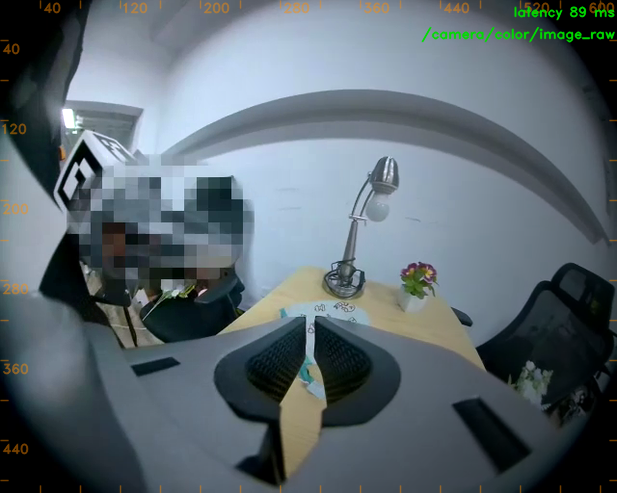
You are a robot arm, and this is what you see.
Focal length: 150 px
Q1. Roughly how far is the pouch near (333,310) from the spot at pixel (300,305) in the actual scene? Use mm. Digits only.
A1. 75

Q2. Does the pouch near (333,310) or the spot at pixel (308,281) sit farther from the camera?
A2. spot at pixel (308,281)

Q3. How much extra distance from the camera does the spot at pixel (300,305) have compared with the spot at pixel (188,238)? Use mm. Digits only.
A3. 218

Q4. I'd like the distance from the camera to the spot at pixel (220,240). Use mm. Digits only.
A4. 130

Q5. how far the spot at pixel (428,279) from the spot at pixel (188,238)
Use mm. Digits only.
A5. 490

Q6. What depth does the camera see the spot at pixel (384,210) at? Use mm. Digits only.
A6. 257

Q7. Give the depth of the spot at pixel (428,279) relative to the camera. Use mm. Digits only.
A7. 320

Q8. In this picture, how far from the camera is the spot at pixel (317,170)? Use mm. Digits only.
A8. 679

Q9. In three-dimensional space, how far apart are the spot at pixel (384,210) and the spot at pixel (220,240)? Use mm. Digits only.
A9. 272

